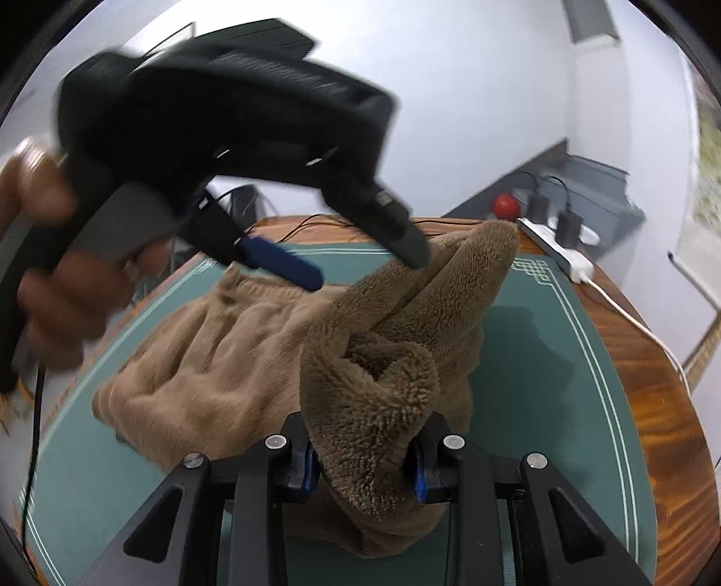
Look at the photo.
Hey, which is nearer the camera, pixel (487, 409) or pixel (279, 472)?
Pixel (279, 472).
Next, the distance between pixel (487, 409) and pixel (458, 476).
~19.0 cm.
What's the camera depth reading for pixel (525, 167)?
~152.9 cm.
In this photo, does pixel (315, 254) lie less than 100 cm from the point the shot was taken from?
Yes.
Depth estimate for pixel (421, 486), please.
~6.6 cm.
